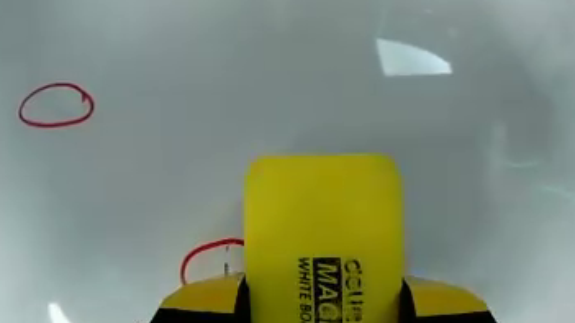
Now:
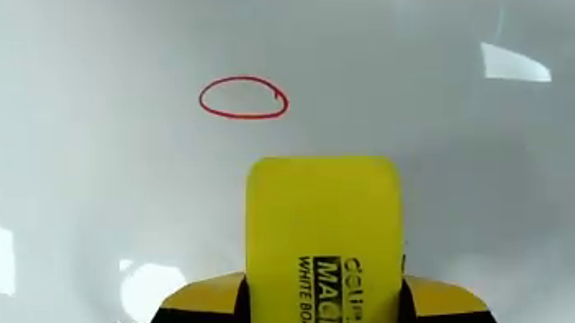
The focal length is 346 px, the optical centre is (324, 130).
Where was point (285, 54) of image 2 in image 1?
[94, 55]
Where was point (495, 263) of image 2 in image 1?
hidden
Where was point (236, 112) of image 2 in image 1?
[48, 121]
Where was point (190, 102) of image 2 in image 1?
[12, 116]
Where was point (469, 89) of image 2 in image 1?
[289, 66]
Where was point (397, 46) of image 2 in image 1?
[206, 31]
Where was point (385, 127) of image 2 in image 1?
[190, 118]
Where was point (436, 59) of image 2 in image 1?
[250, 39]
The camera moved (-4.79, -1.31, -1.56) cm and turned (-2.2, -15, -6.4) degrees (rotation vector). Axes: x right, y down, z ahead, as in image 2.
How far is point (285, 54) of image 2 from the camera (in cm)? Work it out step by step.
Same point in image 1: (94, 55)
Lens distortion: too large to triangulate
Estimated depth: about 17.7 cm
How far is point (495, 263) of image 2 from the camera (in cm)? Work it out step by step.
Same point in image 1: hidden, so can't triangulate
Estimated depth: about 14.9 cm
